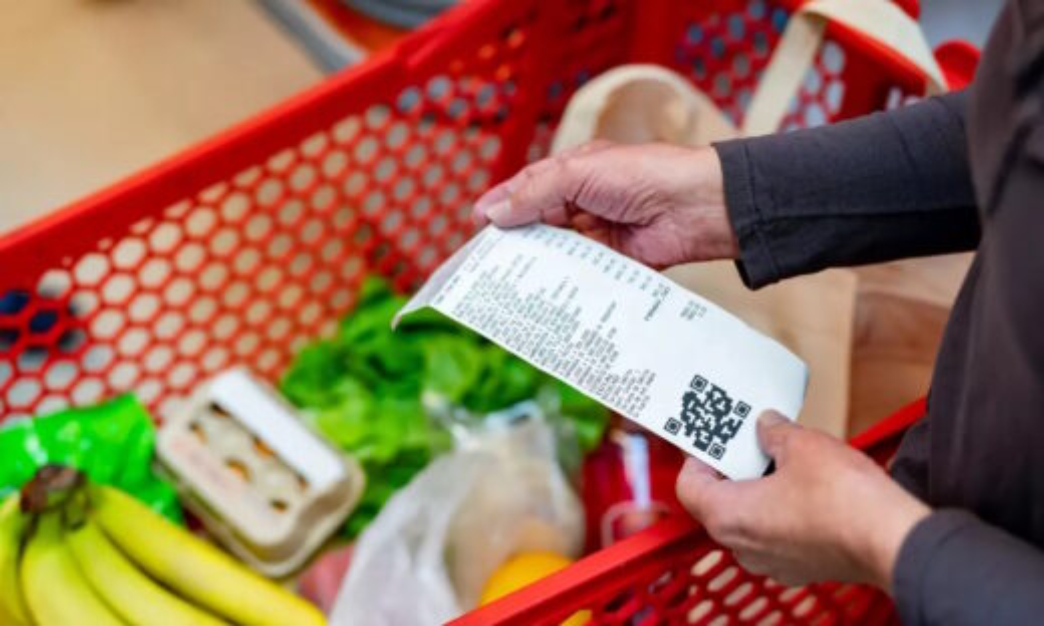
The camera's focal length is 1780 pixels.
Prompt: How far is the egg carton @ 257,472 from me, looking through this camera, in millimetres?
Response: 1145 millimetres

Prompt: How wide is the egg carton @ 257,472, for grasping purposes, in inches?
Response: 3.6 inches

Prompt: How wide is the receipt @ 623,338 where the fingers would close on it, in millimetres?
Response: 69 millimetres

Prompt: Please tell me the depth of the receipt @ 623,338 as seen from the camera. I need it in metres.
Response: 0.886 metres

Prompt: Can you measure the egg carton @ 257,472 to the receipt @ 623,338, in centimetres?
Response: 35.2 centimetres

